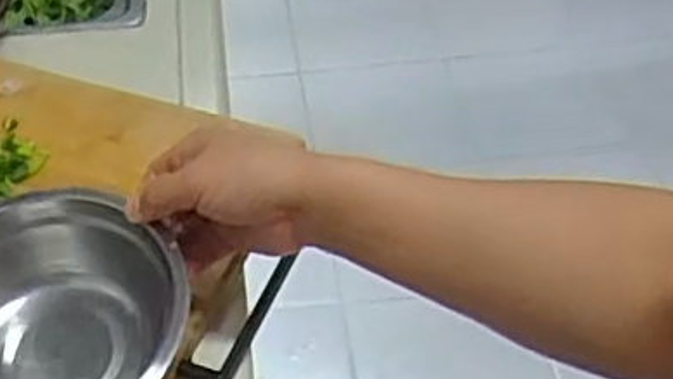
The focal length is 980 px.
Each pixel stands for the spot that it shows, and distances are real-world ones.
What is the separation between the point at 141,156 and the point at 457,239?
0.28 meters

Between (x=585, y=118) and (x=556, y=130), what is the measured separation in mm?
62

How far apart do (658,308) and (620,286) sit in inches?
0.66

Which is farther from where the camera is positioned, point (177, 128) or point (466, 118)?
point (466, 118)

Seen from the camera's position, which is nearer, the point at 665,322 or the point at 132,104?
the point at 665,322

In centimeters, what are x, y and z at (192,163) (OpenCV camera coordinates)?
(-7.3, -1.3, 49.3)

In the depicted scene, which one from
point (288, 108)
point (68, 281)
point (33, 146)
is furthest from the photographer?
point (288, 108)

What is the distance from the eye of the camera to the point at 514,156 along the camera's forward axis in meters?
1.98

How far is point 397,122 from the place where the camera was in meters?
2.00

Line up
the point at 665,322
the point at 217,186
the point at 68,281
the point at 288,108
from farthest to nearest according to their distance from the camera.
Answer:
the point at 288,108, the point at 68,281, the point at 217,186, the point at 665,322

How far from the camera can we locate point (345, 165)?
476mm

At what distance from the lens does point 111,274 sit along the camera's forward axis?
0.54m

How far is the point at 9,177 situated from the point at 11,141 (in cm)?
3.6

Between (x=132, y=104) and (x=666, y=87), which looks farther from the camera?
(x=666, y=87)

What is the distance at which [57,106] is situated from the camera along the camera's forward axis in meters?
0.67

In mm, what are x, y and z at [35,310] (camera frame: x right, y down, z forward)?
(-169, 68, 539)

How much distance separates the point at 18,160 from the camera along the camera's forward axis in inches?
25.05

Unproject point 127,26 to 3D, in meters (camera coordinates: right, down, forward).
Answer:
(-0.173, -0.135, 0.798)

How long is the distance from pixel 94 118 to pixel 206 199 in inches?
8.62

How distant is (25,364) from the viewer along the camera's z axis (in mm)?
529

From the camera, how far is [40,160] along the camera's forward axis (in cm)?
63.9

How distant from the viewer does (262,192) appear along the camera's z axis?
1.561ft

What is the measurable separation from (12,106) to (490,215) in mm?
375
